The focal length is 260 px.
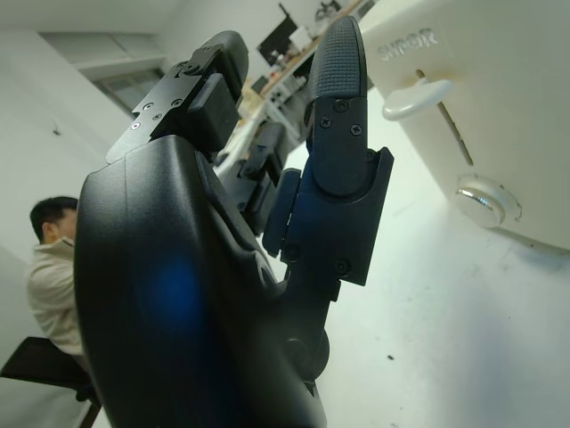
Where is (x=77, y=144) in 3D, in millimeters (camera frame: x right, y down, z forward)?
(-1588, -492, 2086)

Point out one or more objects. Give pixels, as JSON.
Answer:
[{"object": "seated person", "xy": [49, 268]}]

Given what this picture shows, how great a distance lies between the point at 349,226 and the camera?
0.243 feet

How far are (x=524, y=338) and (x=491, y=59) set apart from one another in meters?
0.133

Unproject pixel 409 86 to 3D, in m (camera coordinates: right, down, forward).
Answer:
(0.065, -0.059, 0.130)

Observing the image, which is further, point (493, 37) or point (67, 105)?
point (67, 105)

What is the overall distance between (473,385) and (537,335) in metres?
0.040

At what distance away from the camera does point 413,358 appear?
161 mm

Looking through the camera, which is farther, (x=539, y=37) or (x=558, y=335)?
(x=558, y=335)

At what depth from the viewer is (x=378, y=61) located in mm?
136

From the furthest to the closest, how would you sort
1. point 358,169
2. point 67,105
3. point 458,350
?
point 67,105
point 458,350
point 358,169

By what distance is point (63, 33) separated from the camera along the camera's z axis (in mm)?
2534

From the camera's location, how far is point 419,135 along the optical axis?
15.4cm

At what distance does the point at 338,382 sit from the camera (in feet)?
0.611

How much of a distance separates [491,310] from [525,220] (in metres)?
0.054

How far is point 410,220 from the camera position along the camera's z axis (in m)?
0.236

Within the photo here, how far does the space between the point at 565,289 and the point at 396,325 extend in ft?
0.303

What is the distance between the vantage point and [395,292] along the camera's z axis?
20.0 cm
